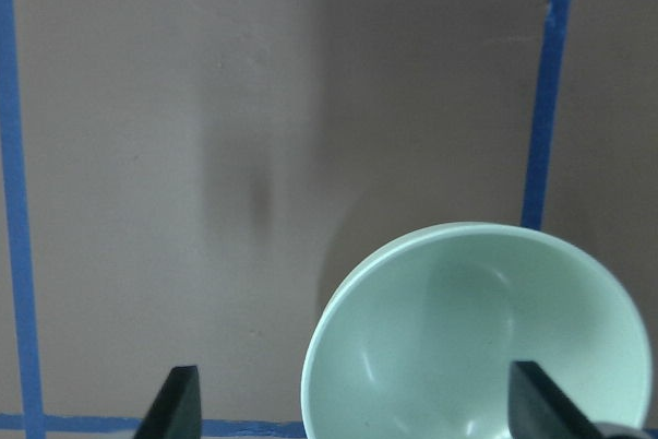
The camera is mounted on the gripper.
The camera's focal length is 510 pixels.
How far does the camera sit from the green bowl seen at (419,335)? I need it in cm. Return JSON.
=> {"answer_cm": 24.2}
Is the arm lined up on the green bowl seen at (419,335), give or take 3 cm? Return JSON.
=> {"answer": false}
